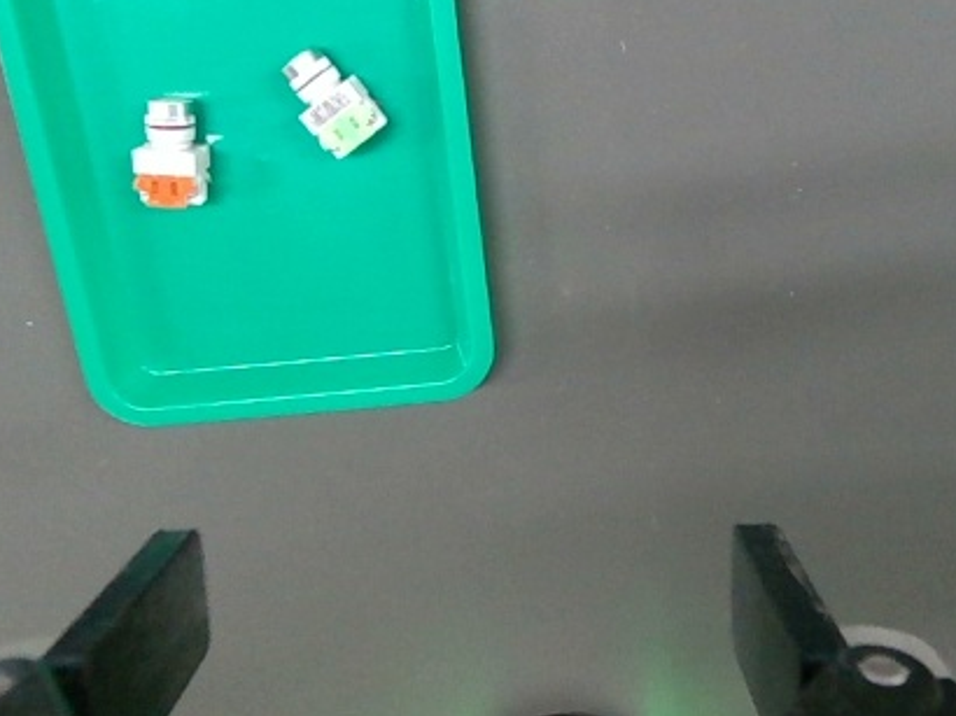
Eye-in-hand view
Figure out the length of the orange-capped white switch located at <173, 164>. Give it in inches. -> ~2.6 in
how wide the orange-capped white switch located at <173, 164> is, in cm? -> ~4.3 cm
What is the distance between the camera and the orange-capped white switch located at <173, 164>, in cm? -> ~53.6 cm
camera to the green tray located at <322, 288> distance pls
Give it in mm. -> ~588 mm
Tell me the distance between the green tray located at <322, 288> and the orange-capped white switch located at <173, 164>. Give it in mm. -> ~120 mm
